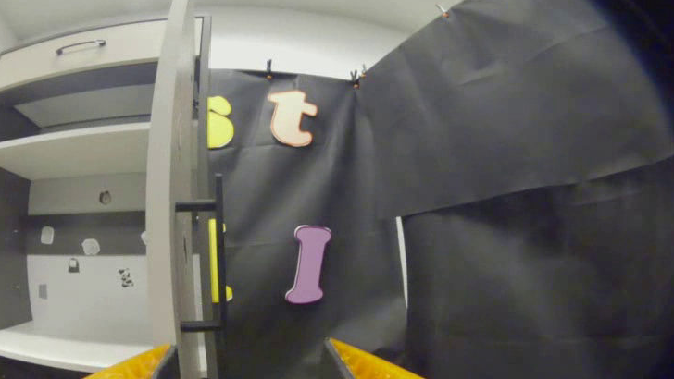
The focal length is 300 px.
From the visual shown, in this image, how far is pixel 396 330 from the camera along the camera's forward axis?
981mm

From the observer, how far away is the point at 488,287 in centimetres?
67.7

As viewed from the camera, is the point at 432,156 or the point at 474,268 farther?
the point at 432,156

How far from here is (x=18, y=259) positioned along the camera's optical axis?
359 millimetres

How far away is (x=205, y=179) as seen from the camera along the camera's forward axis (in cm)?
40.2

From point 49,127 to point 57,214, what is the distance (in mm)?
296

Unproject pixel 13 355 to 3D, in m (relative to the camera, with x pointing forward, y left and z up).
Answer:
(0.182, 0.532, -0.318)

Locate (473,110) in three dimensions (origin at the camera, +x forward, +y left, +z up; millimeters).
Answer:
(729, -391, 251)

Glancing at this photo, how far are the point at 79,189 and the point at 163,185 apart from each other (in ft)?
1.964

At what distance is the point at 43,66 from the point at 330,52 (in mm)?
1359

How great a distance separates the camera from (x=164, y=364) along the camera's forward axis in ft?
0.312

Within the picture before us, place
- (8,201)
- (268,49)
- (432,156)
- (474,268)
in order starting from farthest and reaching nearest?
(268,49) > (432,156) > (474,268) > (8,201)

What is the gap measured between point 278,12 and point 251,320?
2.049m

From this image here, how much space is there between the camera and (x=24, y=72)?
286 mm

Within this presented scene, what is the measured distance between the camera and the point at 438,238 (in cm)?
82.7

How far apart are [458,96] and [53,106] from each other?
1.050 m

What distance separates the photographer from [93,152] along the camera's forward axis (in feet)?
1.356

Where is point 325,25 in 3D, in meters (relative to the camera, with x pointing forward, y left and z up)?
(1.755, -0.029, 1.283)

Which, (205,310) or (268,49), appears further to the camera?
(268,49)

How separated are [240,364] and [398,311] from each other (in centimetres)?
60.9

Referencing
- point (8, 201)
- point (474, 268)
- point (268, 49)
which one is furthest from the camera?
point (268, 49)

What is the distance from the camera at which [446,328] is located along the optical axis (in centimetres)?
74.5

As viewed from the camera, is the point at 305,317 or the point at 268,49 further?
the point at 268,49
